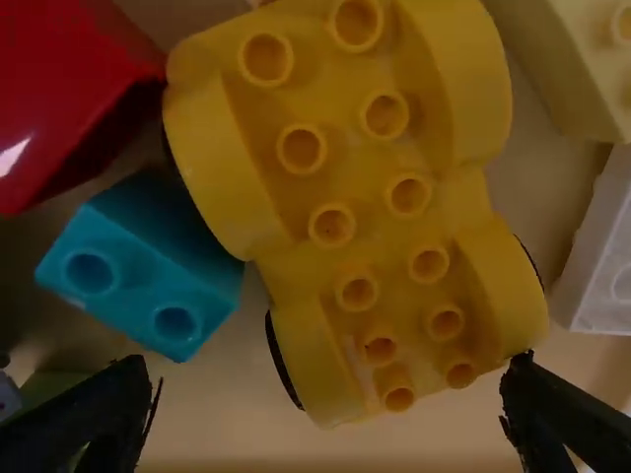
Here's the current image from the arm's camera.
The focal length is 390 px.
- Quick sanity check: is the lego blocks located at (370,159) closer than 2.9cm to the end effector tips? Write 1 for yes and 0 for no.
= 0
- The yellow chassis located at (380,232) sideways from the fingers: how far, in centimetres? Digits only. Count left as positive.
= -1.1
